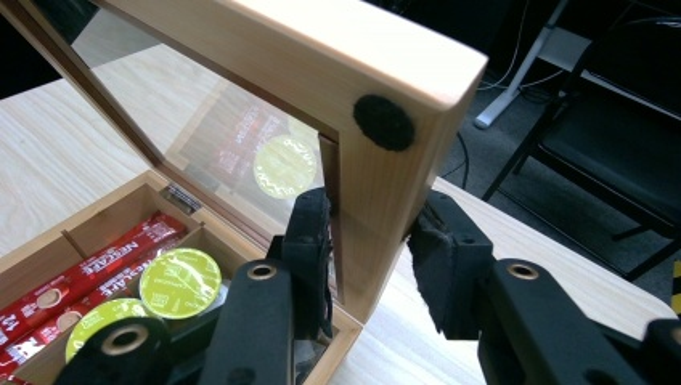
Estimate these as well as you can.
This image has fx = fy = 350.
how wide would u say the round black bumper is
(Unit: inches)
0.5 inches.
What's the distance from my viewpoint to the round black bumper?
A) 2.4 inches
B) 4.0 inches
A)
